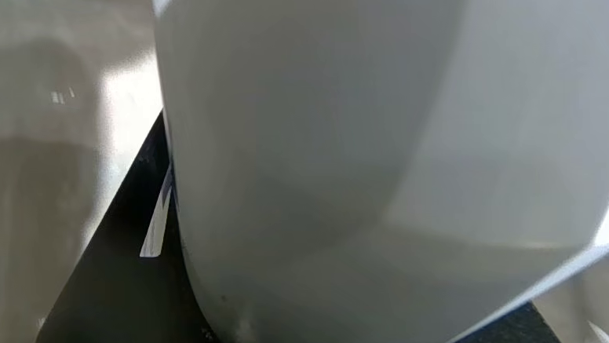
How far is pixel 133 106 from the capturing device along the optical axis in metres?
0.329

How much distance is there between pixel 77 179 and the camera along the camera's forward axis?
30.6 cm

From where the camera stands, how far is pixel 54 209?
297mm

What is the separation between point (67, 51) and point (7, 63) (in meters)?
0.039

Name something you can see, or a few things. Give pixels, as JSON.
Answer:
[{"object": "white bottle", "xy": [403, 122]}]

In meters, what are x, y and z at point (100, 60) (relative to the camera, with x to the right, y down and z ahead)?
(-0.140, -0.077, 0.327)

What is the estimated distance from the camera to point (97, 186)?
0.309 metres

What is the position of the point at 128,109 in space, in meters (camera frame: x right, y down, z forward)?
(-0.119, -0.042, 0.328)

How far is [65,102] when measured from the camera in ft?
1.025

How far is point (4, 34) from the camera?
306 millimetres

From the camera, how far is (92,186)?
0.308 metres

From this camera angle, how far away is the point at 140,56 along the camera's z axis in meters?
0.339
